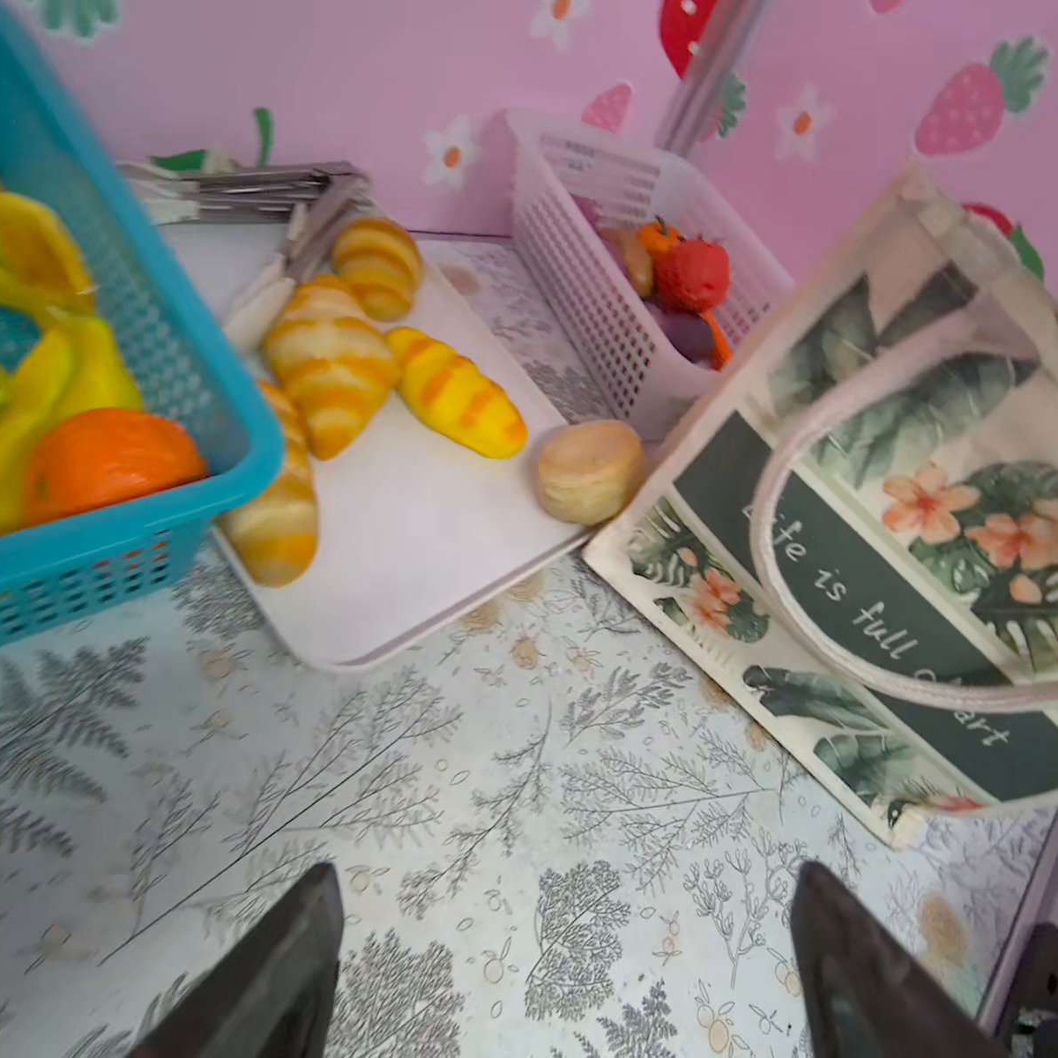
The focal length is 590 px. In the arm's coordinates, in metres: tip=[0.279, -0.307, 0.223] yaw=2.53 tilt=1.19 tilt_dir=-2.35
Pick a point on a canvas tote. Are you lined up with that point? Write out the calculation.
Canvas tote: at (940, 547)
Spot straight below the gripper: (368, 1014)
Error right in the picture ≈ 0.224 m
Error up in the picture ≈ 0.172 m
Picture right, in the arm's axes = (cos(yaw), sin(yaw)) = (cos(2.53), sin(2.53)) = (-0.819, 0.574)
Picture up, in the arm's axes = (-sin(yaw), cos(yaw)) = (-0.574, -0.819)
Move = error right × picture right + error up × picture up = 0.224 × (-0.819, 0.574) + 0.172 × (-0.574, -0.819) = (-0.282, -0.012) m
New position = tip + move = (0.279, -0.307) + (-0.282, -0.012) = (-0.003, -0.319) m
Distance to move = √((-0.282)² + (-0.012)²) = 0.282 m
Lined up (within 0.02 m)? 0.282 ≥ 0.02, so no
